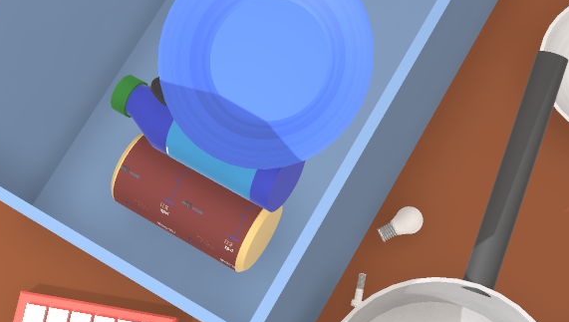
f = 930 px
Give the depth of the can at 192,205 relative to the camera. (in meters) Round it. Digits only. 0.70
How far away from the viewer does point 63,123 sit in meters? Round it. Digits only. 0.75
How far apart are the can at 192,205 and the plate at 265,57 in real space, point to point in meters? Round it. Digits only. 0.13
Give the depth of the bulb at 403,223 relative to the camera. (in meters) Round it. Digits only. 0.72
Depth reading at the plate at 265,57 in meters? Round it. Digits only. 0.66
